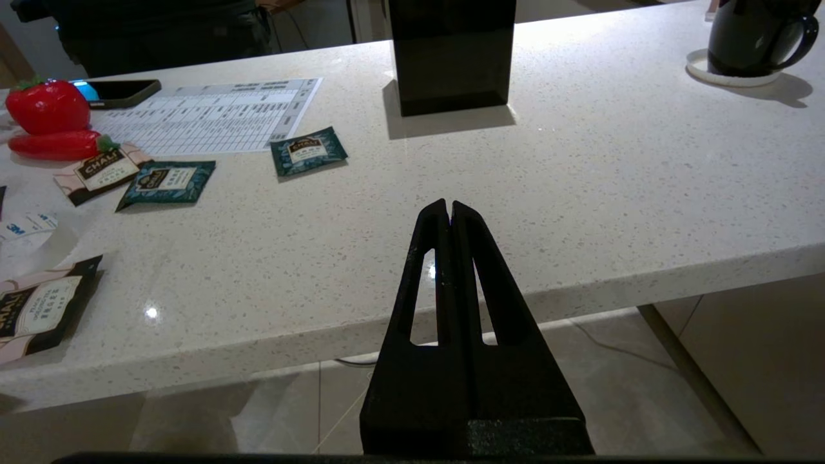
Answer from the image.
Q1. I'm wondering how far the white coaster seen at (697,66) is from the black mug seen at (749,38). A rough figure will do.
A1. The actual distance between the black mug seen at (749,38) and the white coaster seen at (697,66) is close to 70 millimetres.

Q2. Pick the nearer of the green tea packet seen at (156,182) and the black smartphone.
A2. Between the black smartphone and the green tea packet seen at (156,182), the nearer to the camera turns out to be the green tea packet.

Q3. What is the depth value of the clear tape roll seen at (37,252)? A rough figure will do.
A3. The distance between the lens and the clear tape roll seen at (37,252) is 369 millimetres.

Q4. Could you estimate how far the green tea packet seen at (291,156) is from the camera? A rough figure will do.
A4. In this image, the depth of the green tea packet seen at (291,156) is roughly 456 millimetres.

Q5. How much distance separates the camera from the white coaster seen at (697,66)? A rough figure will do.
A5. The depth of the white coaster seen at (697,66) is 544 millimetres.

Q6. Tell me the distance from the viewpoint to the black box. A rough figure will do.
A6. In camera coordinates, the black box has a depth of 471 millimetres.

